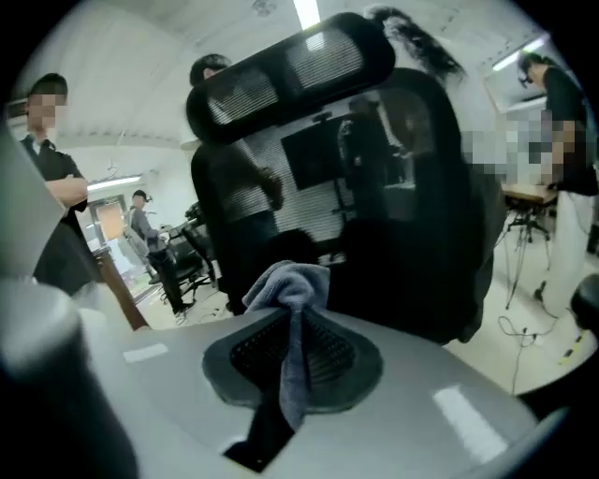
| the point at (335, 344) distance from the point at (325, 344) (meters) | 0.01 |
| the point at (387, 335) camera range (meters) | 0.06 |
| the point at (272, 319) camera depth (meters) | 0.08 |
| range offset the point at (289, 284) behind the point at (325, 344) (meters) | 0.03 |
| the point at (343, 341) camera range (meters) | 0.06 |
